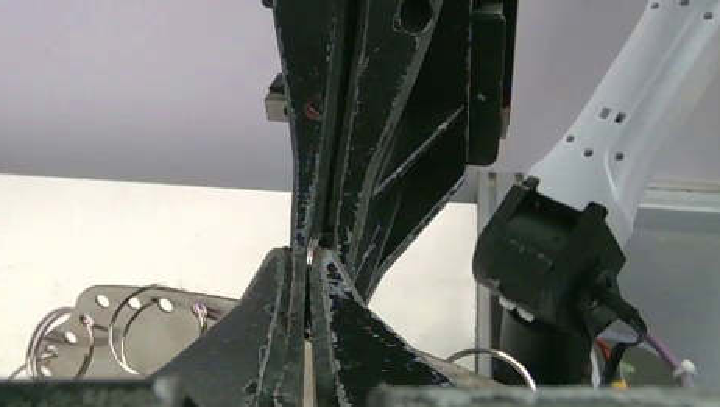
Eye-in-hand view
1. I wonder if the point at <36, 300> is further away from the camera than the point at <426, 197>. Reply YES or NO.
YES.
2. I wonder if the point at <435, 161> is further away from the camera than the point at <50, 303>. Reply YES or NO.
NO.
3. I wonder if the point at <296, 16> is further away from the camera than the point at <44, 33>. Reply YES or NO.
NO.
